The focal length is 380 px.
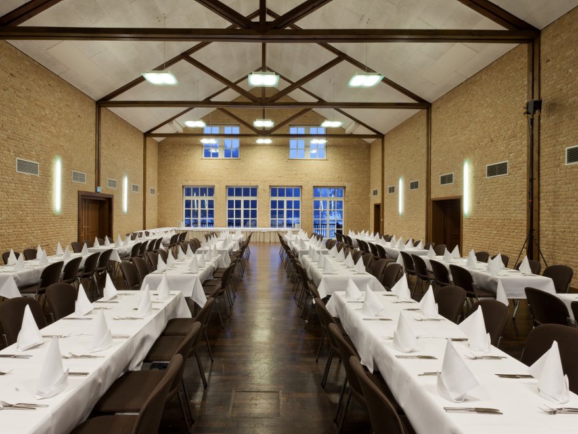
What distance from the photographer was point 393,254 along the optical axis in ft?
31.9

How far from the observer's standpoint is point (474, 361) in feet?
7.43

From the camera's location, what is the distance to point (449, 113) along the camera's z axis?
36.2ft

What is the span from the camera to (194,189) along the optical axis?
18.6 meters

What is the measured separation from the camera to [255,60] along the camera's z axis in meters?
14.3

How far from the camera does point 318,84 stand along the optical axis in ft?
46.7

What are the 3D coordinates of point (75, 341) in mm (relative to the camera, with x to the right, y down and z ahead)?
(-1399, 813, 2383)

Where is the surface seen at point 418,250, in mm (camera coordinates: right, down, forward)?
(3025, 795, 9128)

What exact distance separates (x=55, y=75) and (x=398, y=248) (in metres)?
9.60

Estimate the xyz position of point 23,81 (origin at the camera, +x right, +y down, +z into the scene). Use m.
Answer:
(-5.81, -2.97, 7.88)

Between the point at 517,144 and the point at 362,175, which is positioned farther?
the point at 362,175

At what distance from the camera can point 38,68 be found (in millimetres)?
8417

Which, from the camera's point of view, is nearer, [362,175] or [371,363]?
[371,363]

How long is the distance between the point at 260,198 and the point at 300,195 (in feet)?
6.58

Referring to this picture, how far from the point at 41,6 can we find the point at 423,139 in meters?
11.0

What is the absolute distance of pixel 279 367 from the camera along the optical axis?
3.86 m

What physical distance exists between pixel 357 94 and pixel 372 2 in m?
4.79

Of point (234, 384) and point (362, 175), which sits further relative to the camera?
point (362, 175)

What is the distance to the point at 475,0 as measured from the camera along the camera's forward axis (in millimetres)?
7175

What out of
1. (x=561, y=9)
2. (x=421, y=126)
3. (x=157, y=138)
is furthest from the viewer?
(x=157, y=138)

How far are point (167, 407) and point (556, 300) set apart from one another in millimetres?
3476

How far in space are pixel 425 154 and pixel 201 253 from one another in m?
8.70

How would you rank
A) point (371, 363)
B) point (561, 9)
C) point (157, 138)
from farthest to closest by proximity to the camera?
1. point (157, 138)
2. point (561, 9)
3. point (371, 363)
